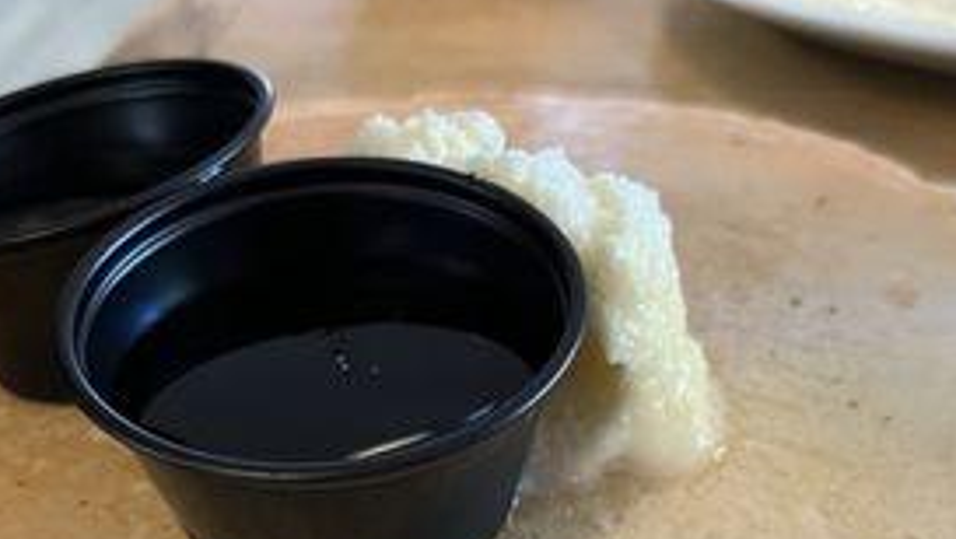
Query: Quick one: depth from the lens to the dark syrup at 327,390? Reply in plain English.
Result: Somewhere near 317 mm.
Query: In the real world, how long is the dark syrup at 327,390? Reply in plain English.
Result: I'd say 53 mm.
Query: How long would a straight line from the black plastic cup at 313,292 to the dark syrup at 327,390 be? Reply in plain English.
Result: Looks like 24 mm.
